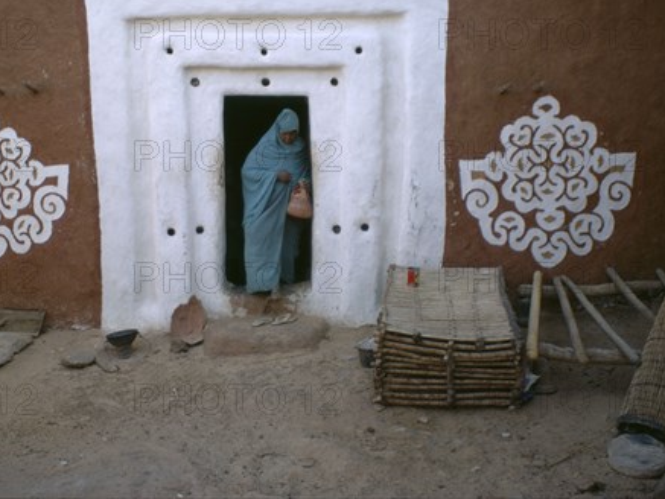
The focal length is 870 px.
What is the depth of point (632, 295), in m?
5.125
